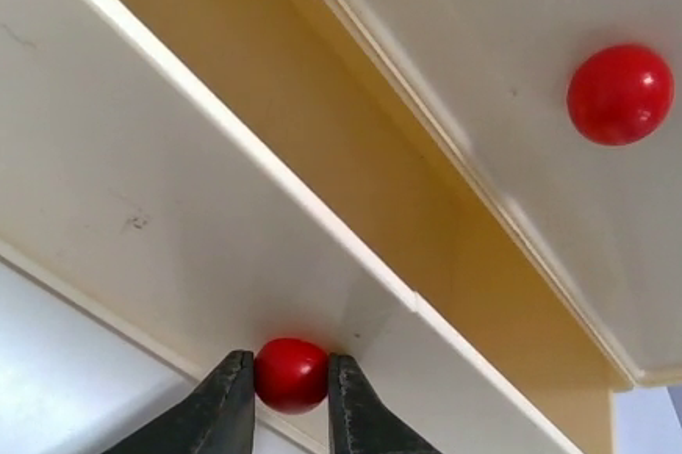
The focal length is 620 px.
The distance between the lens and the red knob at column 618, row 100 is 11 centimetres.
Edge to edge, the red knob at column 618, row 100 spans 2 centimetres.
